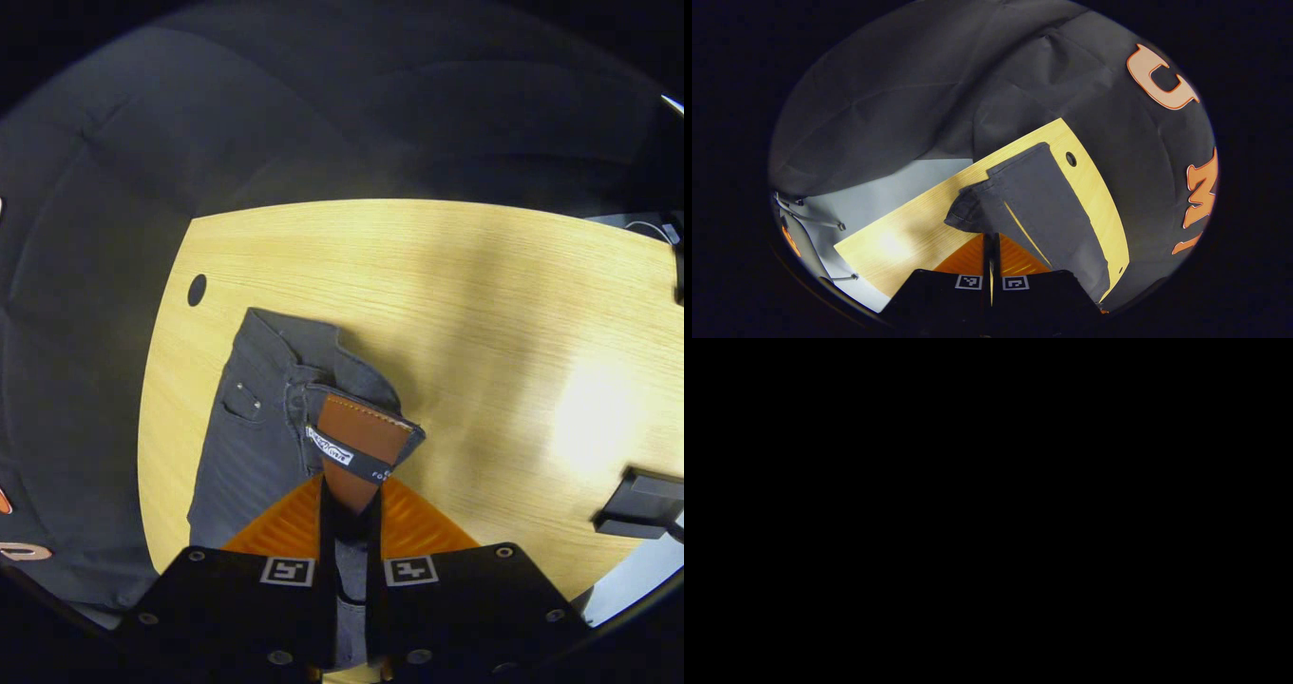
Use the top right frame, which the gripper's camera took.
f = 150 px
camera depth of the wooden table @ [903, 235]: 19 centimetres
measured depth of the point at [1041, 65]: 47 centimetres
the wooden table @ [903, 235] / the point at [1080, 223] distance: 44 centimetres
